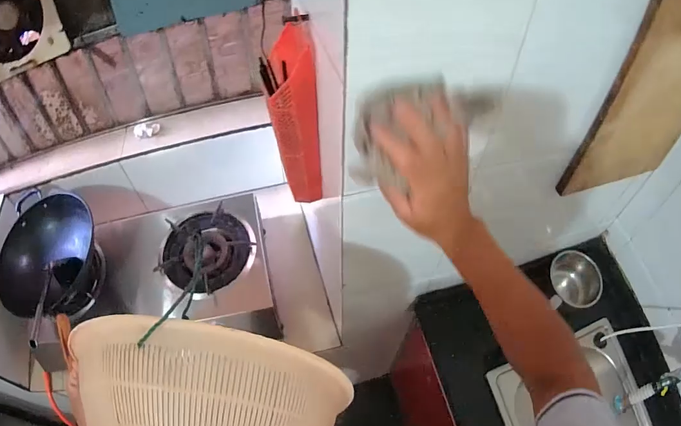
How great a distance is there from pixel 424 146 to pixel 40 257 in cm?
91.5

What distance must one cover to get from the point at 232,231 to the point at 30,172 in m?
0.63

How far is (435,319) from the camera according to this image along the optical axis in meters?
0.78

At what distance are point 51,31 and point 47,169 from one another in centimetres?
38.1

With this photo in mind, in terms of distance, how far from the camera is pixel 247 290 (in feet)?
2.77

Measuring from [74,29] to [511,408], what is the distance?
1.24 m

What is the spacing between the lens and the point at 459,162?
37.8cm

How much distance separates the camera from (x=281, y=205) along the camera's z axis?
110.8 cm

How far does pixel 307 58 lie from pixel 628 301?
36.11 inches

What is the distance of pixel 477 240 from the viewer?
0.41 meters

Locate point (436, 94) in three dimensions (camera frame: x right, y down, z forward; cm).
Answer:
(8.6, -10.6, 33.6)

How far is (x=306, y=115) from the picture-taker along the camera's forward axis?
18.87 inches

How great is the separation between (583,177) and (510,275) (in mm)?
258

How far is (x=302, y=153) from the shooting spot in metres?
0.54

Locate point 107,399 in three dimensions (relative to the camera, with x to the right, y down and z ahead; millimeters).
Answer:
(-198, 158, 265)

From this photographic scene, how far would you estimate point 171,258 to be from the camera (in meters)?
0.88

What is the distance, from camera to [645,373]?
637mm

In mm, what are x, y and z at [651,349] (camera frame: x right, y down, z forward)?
(712, 319, 661)
